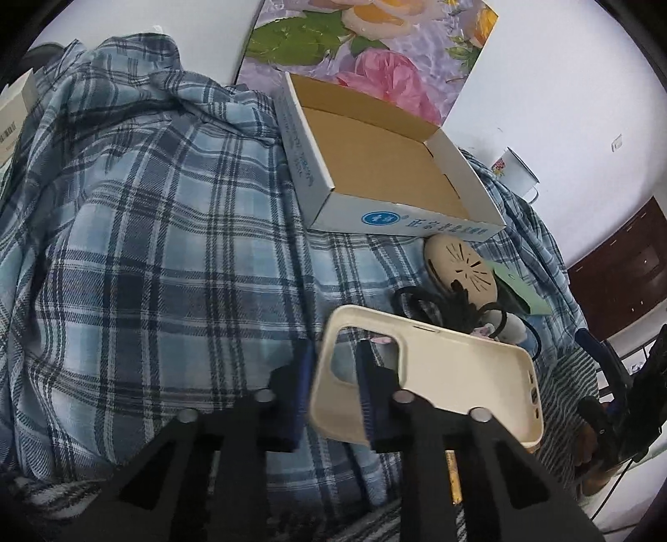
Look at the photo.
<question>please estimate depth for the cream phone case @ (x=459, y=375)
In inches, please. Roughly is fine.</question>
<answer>5 in.</answer>
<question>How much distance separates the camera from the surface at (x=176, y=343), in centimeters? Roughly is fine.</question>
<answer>It's roughly 10 cm from the lens.</answer>
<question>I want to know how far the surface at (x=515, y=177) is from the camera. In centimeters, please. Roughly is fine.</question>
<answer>40 cm, roughly.</answer>
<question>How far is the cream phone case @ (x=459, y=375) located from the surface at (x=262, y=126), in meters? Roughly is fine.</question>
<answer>The distance is about 0.24 m.</answer>
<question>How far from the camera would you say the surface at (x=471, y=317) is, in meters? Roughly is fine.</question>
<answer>0.15 m.</answer>
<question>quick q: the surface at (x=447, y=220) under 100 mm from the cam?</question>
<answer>No.</answer>
